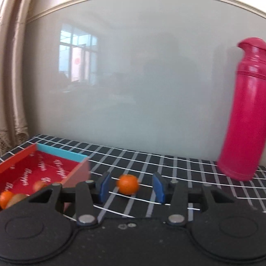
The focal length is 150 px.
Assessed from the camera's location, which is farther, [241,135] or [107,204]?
[241,135]

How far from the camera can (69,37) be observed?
445mm

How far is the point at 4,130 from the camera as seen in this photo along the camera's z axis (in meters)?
0.484

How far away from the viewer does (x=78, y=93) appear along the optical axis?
50.4 cm

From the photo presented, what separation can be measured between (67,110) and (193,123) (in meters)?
0.441

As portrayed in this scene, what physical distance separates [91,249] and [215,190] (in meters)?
0.074

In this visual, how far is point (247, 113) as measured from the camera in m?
0.300

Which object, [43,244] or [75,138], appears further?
[75,138]

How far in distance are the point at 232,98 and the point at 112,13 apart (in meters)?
0.470

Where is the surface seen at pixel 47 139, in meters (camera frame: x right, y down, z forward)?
(-0.321, 0.021, 0.509)

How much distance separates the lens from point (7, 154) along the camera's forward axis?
1.211 feet

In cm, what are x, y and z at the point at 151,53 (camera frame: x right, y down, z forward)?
(5.5, -23.7, 40.8)

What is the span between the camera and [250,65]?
0.868ft

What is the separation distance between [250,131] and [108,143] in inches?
17.60

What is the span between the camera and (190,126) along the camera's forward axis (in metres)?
0.446

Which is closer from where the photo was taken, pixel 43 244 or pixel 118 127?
pixel 43 244

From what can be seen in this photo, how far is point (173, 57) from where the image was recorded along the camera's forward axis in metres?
0.397
